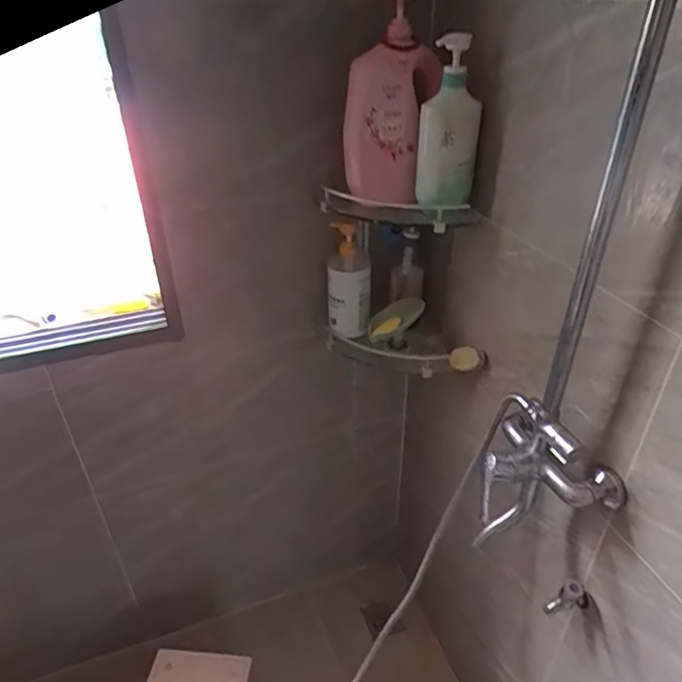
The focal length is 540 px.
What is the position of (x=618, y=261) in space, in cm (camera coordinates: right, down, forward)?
(31.8, -9.1, 61.7)

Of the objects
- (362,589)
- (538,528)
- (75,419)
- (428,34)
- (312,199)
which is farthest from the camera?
(362,589)

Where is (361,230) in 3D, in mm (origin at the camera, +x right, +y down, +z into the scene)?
(36, -196, 954)

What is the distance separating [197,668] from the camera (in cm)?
110.3

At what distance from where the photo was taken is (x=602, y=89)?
631 mm

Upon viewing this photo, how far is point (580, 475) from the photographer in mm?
721

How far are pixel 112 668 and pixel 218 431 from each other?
28.66 inches

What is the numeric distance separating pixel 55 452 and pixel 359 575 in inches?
34.19

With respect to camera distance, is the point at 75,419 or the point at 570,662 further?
the point at 75,419

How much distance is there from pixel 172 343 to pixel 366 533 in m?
0.798

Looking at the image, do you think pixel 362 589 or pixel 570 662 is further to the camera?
pixel 362 589

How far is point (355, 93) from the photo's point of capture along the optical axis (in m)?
0.812

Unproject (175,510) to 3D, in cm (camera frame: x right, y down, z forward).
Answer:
(-36.5, 37.5, 119.5)

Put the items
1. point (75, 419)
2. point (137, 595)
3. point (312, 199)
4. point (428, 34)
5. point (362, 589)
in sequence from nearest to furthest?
point (428, 34)
point (75, 419)
point (312, 199)
point (137, 595)
point (362, 589)

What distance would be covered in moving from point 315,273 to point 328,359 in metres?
0.396

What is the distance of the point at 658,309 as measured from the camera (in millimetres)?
589

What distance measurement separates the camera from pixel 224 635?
1.440 metres

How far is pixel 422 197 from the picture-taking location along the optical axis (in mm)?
831

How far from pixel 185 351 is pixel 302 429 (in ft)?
1.065

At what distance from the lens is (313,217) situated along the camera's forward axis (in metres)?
1.198

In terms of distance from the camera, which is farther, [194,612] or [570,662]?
[194,612]

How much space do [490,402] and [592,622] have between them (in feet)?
1.187

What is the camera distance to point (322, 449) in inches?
48.55
